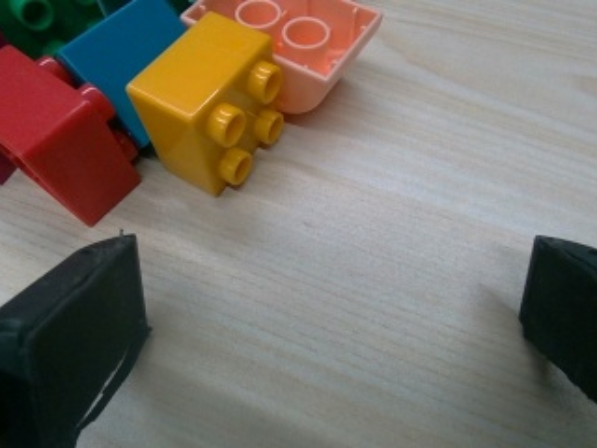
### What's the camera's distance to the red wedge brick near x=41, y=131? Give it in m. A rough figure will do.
0.08

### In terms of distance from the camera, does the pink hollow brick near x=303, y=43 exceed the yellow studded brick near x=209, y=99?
yes

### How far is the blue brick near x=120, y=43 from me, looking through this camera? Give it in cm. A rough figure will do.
10

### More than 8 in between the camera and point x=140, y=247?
no

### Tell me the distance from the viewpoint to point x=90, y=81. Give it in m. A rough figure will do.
0.10

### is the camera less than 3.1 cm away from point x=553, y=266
no

